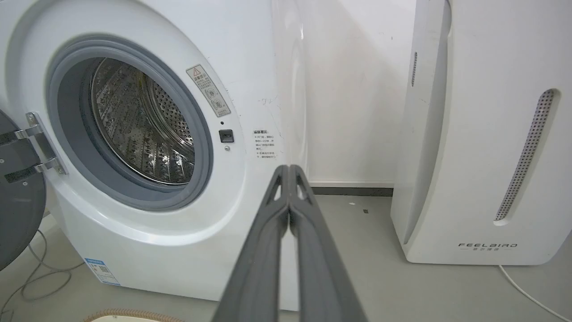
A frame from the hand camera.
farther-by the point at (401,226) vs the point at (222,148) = 0.30 m.
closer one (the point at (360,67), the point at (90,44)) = The point at (90,44).
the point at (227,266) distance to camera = 0.49 m.
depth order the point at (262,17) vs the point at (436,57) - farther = The point at (436,57).
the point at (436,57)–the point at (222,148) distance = 0.44 m.
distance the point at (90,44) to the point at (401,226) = 0.84 m.
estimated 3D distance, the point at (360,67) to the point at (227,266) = 0.71 m.
